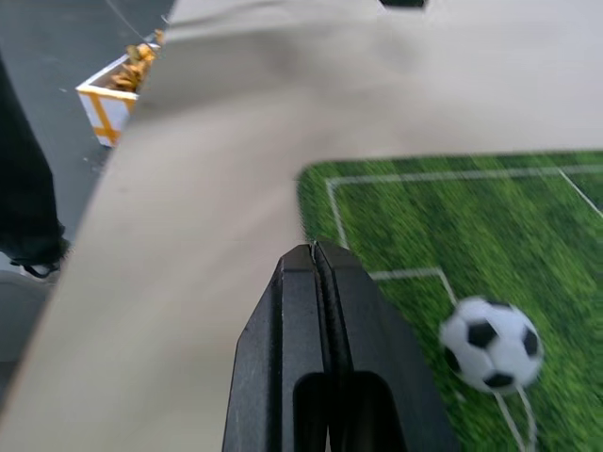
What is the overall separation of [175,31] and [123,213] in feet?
0.627

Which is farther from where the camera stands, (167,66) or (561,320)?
(167,66)

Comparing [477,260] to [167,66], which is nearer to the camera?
[477,260]

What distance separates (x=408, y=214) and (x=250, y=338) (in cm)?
9.8

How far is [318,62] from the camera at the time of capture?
240mm

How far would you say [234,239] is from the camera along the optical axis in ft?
0.463

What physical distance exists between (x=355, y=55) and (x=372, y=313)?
22.4 centimetres

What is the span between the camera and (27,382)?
107mm

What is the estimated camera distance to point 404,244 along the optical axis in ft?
0.439

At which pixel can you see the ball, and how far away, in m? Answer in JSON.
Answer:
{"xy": [492, 343], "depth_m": 0.093}

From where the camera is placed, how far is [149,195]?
158 mm

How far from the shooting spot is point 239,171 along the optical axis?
0.168 meters

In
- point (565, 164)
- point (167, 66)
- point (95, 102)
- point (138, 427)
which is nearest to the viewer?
point (138, 427)

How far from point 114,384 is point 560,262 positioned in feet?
0.493

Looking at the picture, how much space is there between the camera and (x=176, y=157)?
6.89 inches

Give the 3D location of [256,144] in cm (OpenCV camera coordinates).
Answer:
(-2.0, -4.0, 18.2)

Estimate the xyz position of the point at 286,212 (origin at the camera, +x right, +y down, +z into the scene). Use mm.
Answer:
(-4, -5, 149)

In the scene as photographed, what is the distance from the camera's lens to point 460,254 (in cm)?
13.1
